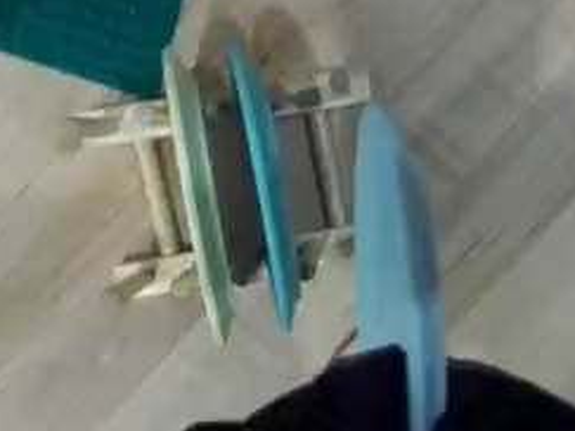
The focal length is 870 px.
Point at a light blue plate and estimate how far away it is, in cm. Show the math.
Location: (256, 114)
Edges: (243, 49), (293, 311)
Apparent size = sqrt((293 - 243)^2 + (311 - 49)^2) = 267 px
Physical size: about 9.1 cm
Depth = focal length * physical size / apparent size = 870 * 9.1 / 267 = 29.7 cm
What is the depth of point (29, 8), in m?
0.372
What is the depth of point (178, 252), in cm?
38.9
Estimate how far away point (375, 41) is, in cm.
38.7
